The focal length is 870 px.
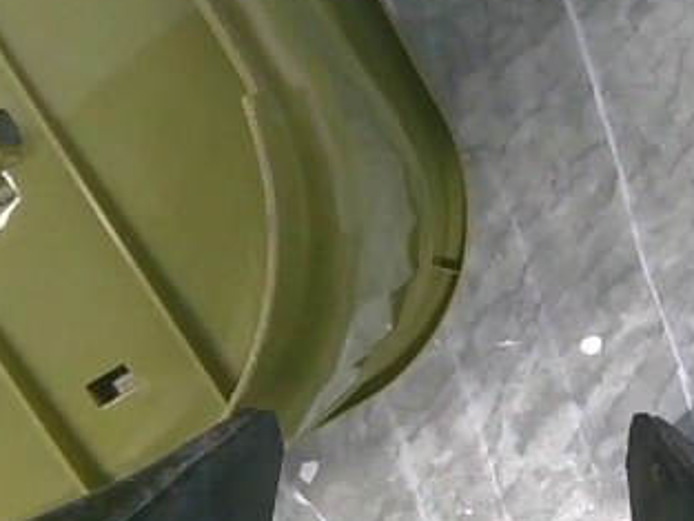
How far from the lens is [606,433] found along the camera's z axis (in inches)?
11.85

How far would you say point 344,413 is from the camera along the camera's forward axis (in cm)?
31.5

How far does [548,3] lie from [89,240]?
0.627 feet

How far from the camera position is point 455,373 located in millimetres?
308

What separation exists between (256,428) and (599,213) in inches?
7.75

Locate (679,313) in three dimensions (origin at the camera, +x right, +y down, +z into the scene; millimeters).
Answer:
(118, 18, 294)

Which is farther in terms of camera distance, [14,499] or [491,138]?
[491,138]

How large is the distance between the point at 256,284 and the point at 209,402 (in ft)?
0.078

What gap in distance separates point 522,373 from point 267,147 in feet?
0.587

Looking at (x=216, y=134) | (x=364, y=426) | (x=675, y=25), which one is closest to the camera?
(x=216, y=134)

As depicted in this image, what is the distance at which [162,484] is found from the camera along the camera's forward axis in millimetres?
105

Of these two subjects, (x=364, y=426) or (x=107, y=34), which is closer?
(x=107, y=34)

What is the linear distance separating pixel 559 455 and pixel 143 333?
0.615 feet

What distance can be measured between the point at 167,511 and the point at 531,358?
8.78 inches

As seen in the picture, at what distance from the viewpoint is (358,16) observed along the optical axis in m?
0.298

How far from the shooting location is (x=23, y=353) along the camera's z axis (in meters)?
0.170

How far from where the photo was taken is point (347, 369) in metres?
0.190

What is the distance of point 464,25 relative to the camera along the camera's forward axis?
300 millimetres

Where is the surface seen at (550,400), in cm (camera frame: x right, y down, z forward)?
(7.3, 5.0, 30.3)

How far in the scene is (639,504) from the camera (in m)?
0.135

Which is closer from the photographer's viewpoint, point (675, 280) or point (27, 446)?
point (27, 446)

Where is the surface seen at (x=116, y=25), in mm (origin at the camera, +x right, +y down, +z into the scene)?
(-39, -41, 163)

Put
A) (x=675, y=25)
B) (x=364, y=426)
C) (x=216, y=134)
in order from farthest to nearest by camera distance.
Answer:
(x=364, y=426) > (x=675, y=25) > (x=216, y=134)
